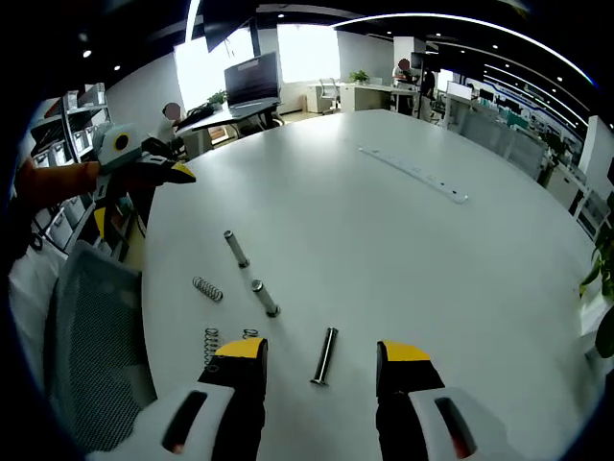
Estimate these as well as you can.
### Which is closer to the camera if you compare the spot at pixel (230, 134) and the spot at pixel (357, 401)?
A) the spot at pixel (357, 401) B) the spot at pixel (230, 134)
A

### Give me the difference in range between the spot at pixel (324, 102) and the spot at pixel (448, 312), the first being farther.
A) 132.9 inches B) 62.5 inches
A

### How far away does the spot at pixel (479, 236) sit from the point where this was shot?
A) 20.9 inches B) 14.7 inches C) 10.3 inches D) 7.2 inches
C

